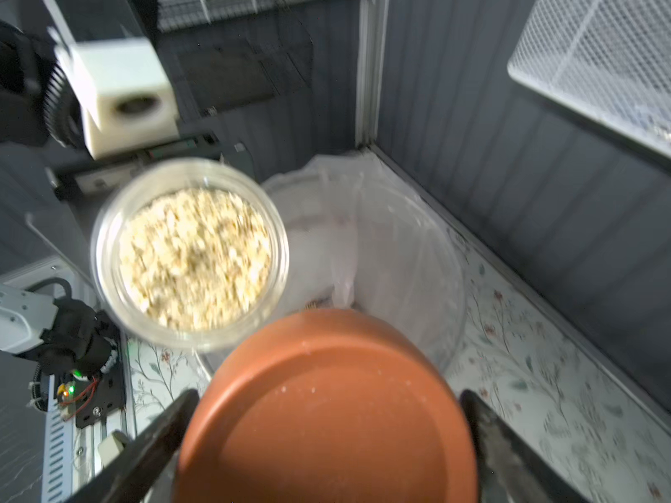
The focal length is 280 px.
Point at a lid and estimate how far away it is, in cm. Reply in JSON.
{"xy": [329, 416], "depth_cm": 7.0}
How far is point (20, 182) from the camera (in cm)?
53.7
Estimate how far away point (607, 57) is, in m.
0.276
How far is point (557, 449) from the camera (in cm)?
41.2
